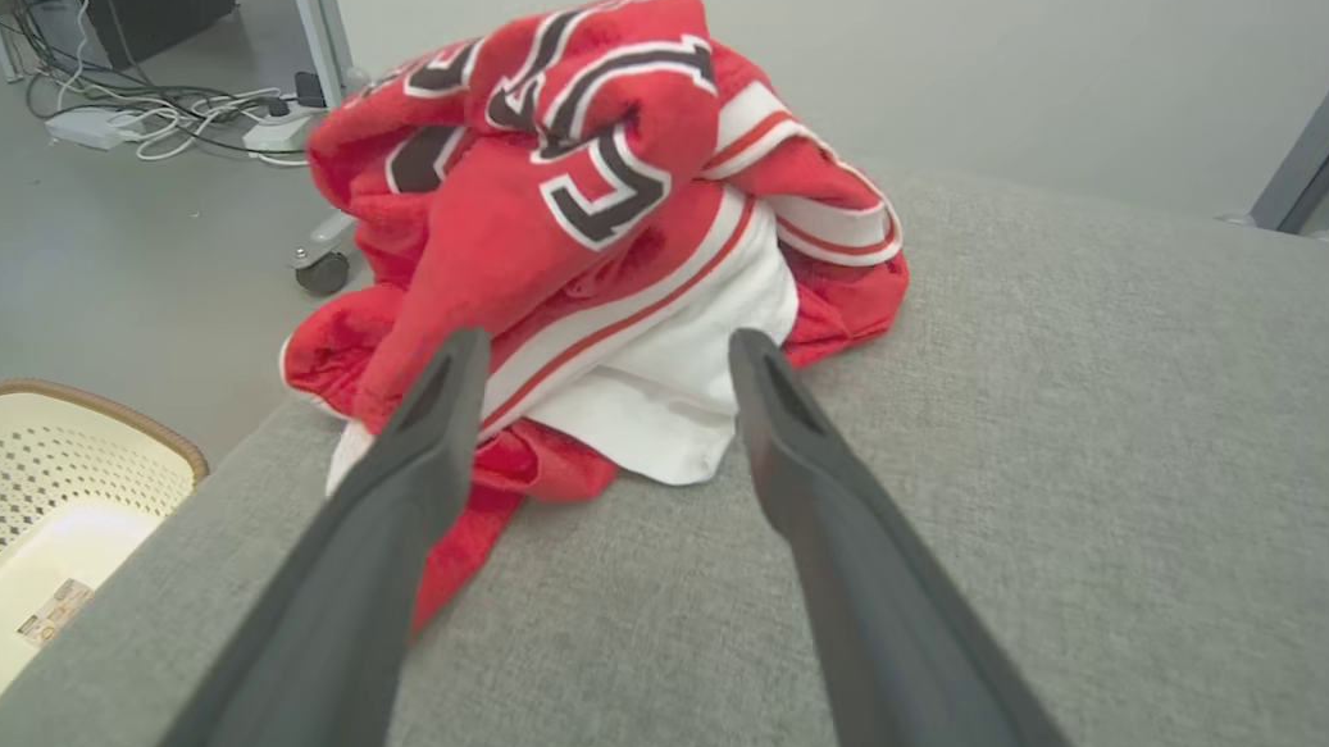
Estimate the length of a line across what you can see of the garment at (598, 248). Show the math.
True size ≈ 18.1 cm
Endpoints: (310, 396), (817, 137)
Size in pixels = √((817 - 310)² + (396 - 137)²) = 569 px
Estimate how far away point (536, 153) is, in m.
0.128
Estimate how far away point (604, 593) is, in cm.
16.5
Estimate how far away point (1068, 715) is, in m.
0.136
